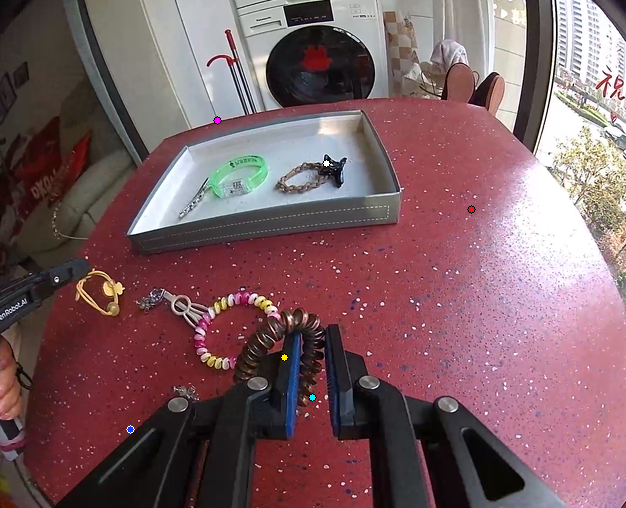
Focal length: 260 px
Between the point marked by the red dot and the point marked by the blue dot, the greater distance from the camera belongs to the point marked by the red dot.
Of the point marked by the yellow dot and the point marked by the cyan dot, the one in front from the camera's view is the point marked by the yellow dot.
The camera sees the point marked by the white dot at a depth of 27 cm.
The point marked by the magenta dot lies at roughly 117 cm from the camera.
